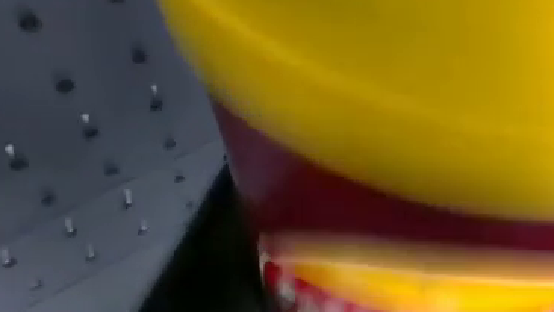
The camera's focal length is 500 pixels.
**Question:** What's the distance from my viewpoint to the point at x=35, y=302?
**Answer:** 0.234 m

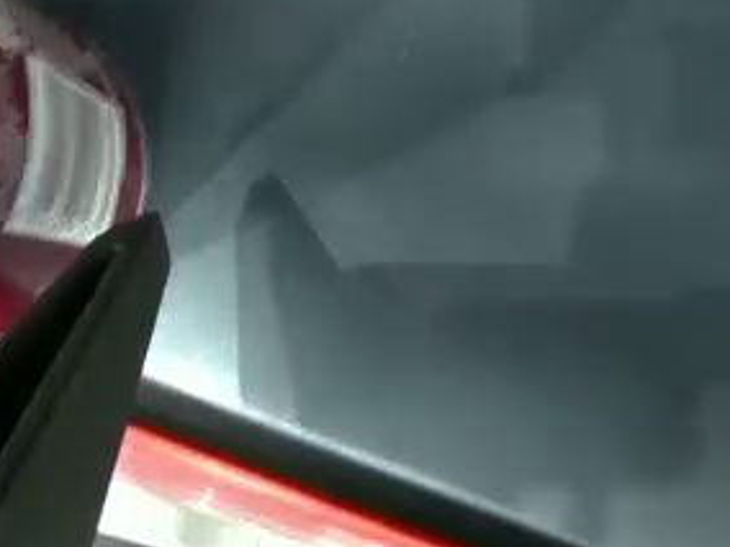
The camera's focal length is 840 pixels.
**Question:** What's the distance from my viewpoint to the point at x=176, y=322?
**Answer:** 0.163 m

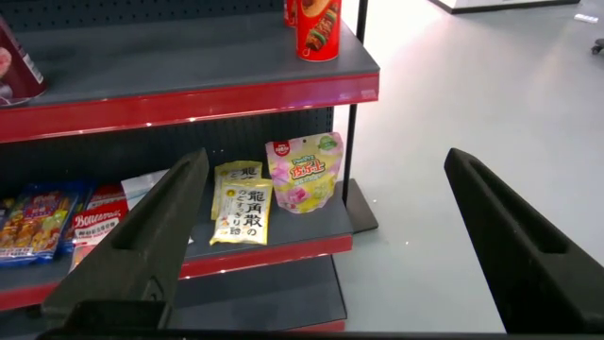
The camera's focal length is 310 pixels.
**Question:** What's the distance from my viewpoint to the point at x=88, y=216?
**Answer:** 0.753 m

